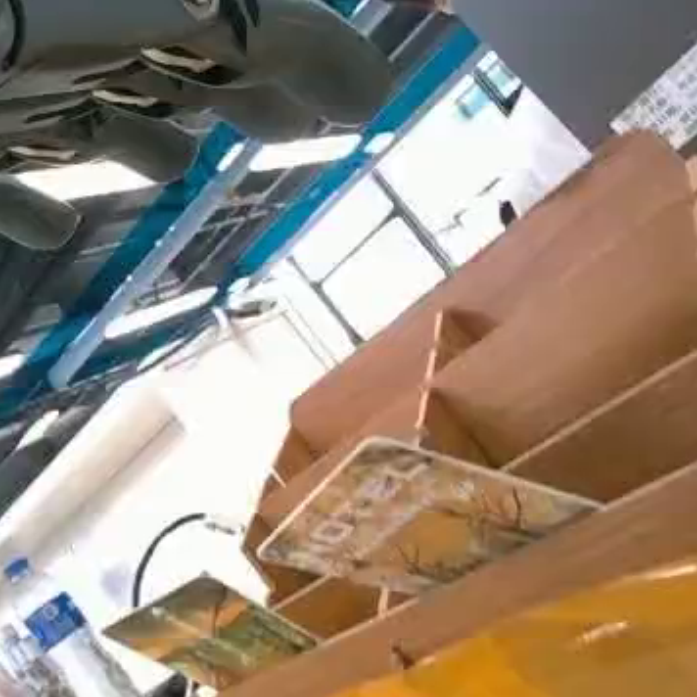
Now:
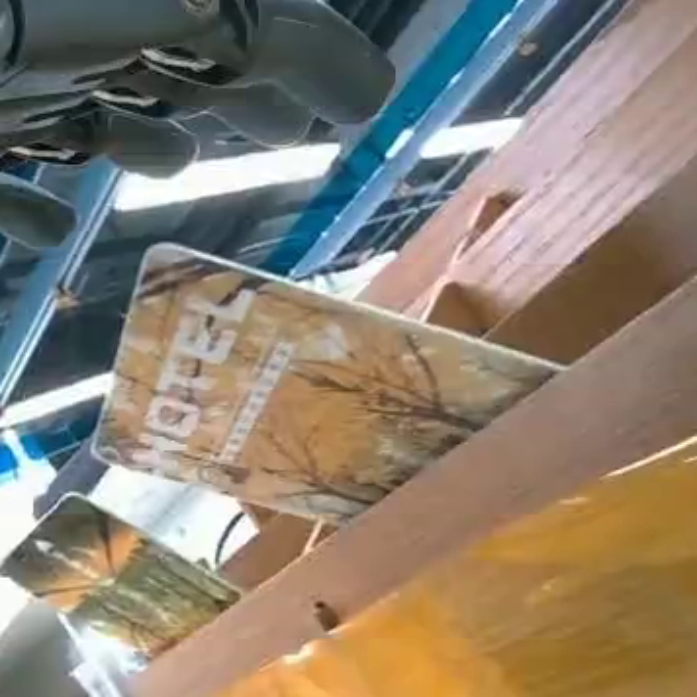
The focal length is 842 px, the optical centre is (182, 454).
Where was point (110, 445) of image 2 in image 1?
[276, 548]
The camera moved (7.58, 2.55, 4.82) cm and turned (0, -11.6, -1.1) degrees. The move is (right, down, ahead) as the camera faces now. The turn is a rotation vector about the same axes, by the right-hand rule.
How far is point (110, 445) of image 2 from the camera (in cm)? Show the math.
Match in image 1: (276, 548)
Lens distortion: small
Corrected for the turn = (276, 548) rotated by (0, 11.6, 1.1) degrees = (453, 556)
Shift in x = 453 - 110 = 343 px
Pixels from centre = 453 - 182 = 271 px
Depth = (focal length * move right - pixels from centre * move ahead) / shift = (842 * 7.58 - 271 * 4.82) / 343 = (6382.36 - 1306.22) / 343 = 5076.14 / 343 = 14.8 cm
